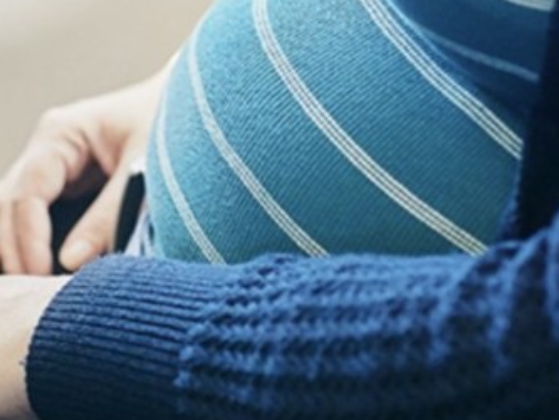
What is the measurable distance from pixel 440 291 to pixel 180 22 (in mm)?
919

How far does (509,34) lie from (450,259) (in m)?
0.10

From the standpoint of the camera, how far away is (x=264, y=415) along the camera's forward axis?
2.31ft

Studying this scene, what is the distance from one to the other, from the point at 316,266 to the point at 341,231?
0.21 feet

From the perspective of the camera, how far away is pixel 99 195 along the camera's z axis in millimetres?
1125

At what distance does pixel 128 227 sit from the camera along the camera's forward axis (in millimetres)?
1048

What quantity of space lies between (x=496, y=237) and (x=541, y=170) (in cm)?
6

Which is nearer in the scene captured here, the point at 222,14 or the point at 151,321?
the point at 151,321

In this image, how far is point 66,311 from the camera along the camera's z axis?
81 centimetres

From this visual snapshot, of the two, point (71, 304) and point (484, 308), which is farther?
point (71, 304)

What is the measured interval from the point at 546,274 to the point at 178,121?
0.32 m

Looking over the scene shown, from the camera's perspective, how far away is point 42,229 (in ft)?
3.59

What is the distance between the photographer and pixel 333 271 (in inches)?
28.7

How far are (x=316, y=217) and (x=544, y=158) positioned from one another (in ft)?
0.48

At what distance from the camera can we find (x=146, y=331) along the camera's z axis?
30.2 inches

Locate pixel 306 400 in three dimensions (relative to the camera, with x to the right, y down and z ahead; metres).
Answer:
(0.01, 0.08, 0.69)

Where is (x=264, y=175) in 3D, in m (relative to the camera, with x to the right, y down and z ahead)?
(-0.01, -0.02, 0.83)

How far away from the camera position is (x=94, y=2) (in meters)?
1.54

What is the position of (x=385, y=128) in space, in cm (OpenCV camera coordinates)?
(5, -4, 79)

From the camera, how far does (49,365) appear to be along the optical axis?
2.60ft
